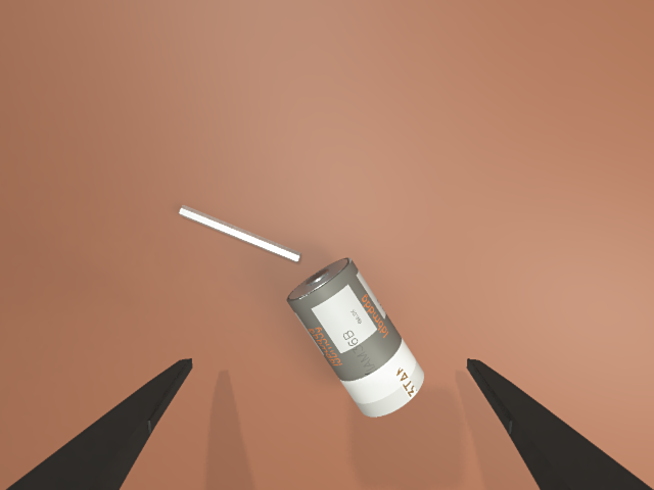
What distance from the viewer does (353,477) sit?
0.719 feet

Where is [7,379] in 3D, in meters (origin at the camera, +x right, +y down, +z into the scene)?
(-0.155, 0.065, 0.210)

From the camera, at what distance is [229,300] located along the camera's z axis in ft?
0.67

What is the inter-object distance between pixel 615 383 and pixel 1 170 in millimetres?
305

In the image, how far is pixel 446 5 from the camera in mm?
184

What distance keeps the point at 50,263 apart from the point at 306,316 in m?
0.12

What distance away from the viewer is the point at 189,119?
0.627 ft

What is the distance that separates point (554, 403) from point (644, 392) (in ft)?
0.14

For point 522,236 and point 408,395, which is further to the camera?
point 522,236

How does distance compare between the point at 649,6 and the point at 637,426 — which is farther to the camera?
the point at 637,426

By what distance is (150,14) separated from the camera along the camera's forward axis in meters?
0.18

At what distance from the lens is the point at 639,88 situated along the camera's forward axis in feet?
0.62

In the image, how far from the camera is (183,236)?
7.85 inches

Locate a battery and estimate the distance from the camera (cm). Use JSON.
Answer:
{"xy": [357, 338], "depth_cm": 17.3}

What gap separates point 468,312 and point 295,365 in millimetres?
86

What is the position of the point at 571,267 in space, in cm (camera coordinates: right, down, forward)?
(11.4, 1.1, 20.2)

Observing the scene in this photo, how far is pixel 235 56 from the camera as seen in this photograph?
0.19 metres
